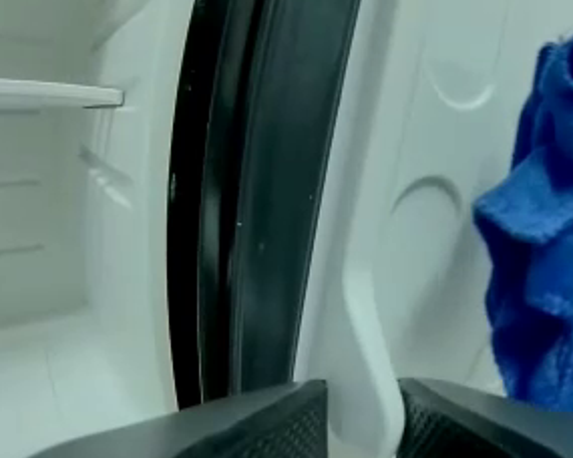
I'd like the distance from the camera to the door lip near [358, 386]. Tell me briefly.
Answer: Close to 3.9 in.
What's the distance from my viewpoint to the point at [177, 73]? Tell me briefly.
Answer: 4.2 in from the camera.
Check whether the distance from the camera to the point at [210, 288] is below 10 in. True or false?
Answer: True
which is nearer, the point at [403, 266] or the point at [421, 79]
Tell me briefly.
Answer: The point at [421, 79], I think.
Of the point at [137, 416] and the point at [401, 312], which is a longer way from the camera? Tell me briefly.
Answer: The point at [137, 416].
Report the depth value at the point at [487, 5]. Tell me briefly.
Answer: Close to 3.6 in.
